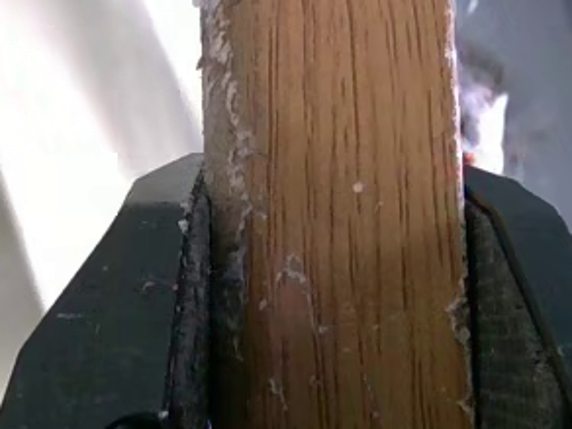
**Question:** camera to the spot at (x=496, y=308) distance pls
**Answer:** The estimated depth of the spot at (x=496, y=308) from the camera is 0.074 meters.

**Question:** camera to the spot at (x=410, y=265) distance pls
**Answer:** The estimated depth of the spot at (x=410, y=265) from the camera is 0.077 meters.

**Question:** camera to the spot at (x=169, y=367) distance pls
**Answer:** The estimated depth of the spot at (x=169, y=367) from the camera is 0.062 meters.

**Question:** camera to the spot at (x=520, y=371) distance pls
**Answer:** The estimated depth of the spot at (x=520, y=371) from the camera is 0.068 meters.

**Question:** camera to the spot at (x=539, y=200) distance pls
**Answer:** The estimated depth of the spot at (x=539, y=200) from the camera is 0.082 meters.

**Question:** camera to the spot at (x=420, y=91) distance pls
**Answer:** The estimated depth of the spot at (x=420, y=91) from the camera is 0.080 meters.

